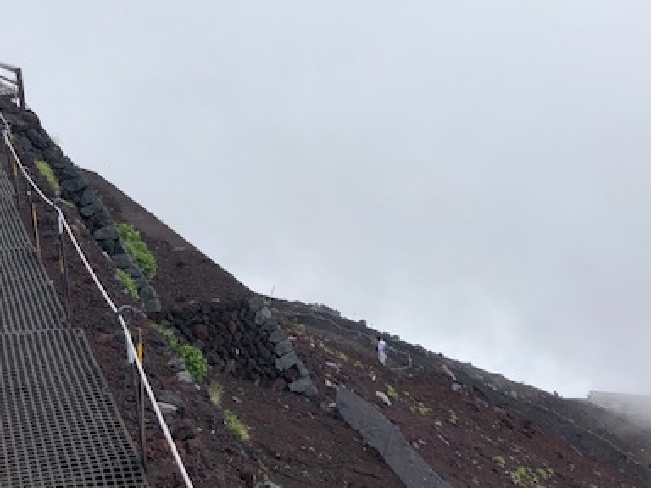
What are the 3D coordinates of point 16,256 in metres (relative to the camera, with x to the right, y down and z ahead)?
(-4.25, 0.18, 10.60)

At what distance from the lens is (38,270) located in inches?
400

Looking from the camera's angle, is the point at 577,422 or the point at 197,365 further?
the point at 577,422

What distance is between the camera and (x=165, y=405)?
23.7 ft

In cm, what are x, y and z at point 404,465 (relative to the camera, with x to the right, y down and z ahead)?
(133, 375, 1333)

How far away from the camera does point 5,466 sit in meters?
5.96

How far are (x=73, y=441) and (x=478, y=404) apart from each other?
55.0 ft

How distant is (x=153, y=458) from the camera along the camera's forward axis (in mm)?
6233

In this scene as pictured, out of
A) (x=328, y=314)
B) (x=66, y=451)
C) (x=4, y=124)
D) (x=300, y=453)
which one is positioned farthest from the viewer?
(x=328, y=314)

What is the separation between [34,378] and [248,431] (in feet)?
15.8

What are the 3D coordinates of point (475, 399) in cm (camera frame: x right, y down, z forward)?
(422, 437, 2224)

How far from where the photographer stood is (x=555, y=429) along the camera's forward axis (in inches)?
967

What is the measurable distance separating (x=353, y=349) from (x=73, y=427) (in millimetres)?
16539

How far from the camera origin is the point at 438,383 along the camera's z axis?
22.2 meters

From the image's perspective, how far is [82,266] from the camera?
10.7 meters

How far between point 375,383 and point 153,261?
6228 millimetres

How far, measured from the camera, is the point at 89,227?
1473cm

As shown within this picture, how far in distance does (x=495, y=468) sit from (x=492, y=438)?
8.87 ft

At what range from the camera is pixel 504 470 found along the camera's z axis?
16.6 m

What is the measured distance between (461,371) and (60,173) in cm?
1525

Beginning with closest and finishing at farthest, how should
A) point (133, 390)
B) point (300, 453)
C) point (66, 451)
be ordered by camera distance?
point (66, 451), point (133, 390), point (300, 453)

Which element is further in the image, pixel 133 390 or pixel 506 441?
pixel 506 441

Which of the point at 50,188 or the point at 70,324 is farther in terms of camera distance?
the point at 50,188
